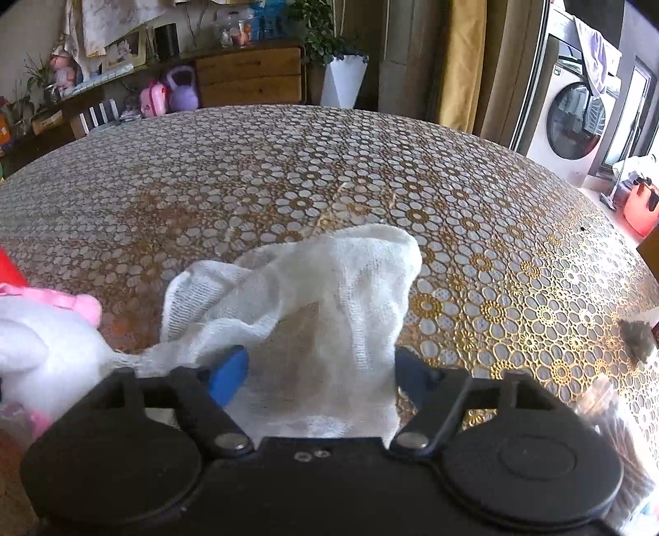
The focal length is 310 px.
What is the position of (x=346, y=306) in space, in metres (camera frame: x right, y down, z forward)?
(0.010, 0.012, 0.141)

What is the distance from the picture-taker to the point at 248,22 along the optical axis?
1.075 meters

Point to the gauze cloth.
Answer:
(313, 305)

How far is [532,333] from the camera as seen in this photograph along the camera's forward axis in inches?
6.74

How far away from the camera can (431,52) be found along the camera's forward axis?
3.397ft

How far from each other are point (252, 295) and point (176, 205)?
0.157m

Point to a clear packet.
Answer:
(618, 433)

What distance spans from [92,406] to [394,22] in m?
1.575

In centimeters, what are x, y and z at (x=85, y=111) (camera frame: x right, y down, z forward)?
(-139.2, -98.9, 117.1)

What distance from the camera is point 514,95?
0.944 metres

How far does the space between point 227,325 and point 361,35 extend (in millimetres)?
1622

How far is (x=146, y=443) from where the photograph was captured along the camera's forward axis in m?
0.048

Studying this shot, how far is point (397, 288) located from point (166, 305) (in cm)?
12.4

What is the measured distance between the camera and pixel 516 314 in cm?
18.1

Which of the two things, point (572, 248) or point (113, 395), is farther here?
point (572, 248)

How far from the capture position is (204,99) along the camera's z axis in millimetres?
1218

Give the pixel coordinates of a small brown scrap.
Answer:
(636,342)

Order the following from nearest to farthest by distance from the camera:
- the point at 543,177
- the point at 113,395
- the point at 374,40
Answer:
the point at 113,395 → the point at 543,177 → the point at 374,40

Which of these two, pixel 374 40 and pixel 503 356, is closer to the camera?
pixel 503 356

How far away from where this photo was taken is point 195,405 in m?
0.069
